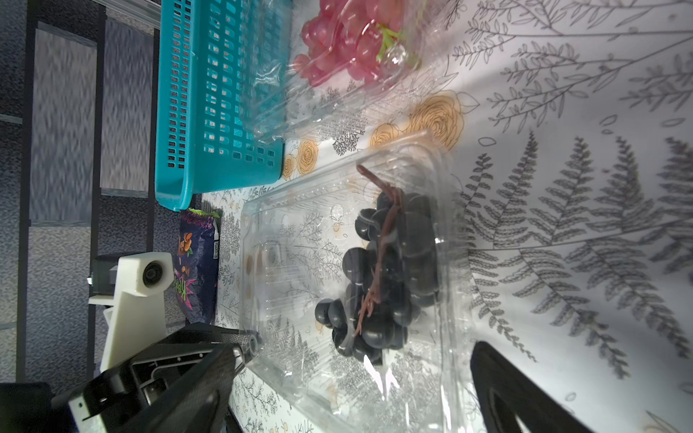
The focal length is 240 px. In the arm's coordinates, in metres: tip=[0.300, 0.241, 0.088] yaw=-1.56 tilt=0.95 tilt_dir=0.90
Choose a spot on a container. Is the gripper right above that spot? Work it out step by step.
Container: at (395, 391)
Going straight down, the gripper lands at: (445, 314)
Offset right in the image ~ -0.039 m
Offset up in the image ~ -0.059 m
Image right, in the arm's axes = (cos(yaw), sin(yaw)) = (cos(-1.56), sin(-1.56)) = (0.011, -1.000)
Image up, in the arm's axes = (-sin(yaw), cos(yaw)) = (1.000, 0.011)
Move = offset right * image right + offset up * image up = -0.039 * (0.011, -1.000) + (-0.059) * (1.000, 0.011) = (-0.059, 0.038) m
Target = tip + move = (0.300, 0.241) + (-0.059, 0.038) = (0.241, 0.279) m
Length of the move = sqrt((-0.059)**2 + 0.038**2) = 0.070 m
Lined up (within 0.02 m)? 0.070 >= 0.02, so no
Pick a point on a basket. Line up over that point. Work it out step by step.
Basket: at (220, 36)
Going straight down, the gripper lands at: (445, 314)
Offset right in the image ~ -0.164 m
Offset up in the image ~ 0.214 m
Image right, in the arm's axes = (cos(yaw), sin(yaw)) = (cos(-1.56), sin(-1.56)) = (0.011, -1.000)
Image up, in the arm's axes = (-sin(yaw), cos(yaw)) = (1.000, 0.011)
Move = offset right * image right + offset up * image up = -0.164 * (0.011, -1.000) + 0.214 * (1.000, 0.011) = (0.212, 0.166) m
Target = tip + move = (0.300, 0.241) + (0.212, 0.166) = (0.512, 0.407) m
Length of the move = sqrt(0.212**2 + 0.166**2) = 0.269 m
Lined up to begin with (within 0.02 m)? 0.269 >= 0.02, so no
